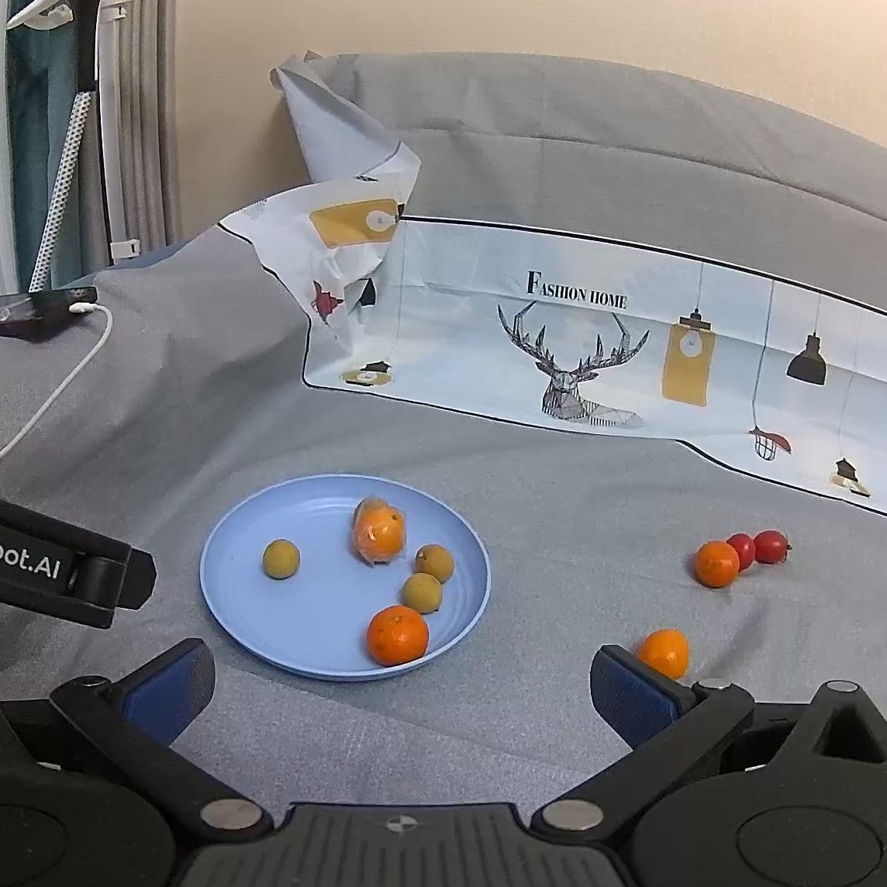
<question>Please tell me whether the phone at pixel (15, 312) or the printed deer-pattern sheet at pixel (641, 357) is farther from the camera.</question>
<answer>the printed deer-pattern sheet</answer>
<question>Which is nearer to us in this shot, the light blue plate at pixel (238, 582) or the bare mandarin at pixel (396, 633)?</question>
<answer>the bare mandarin</answer>
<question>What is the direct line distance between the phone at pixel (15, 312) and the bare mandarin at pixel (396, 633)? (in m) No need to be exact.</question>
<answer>around 0.37 metres</answer>
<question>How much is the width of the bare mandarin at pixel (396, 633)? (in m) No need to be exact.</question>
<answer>around 0.04 metres</answer>
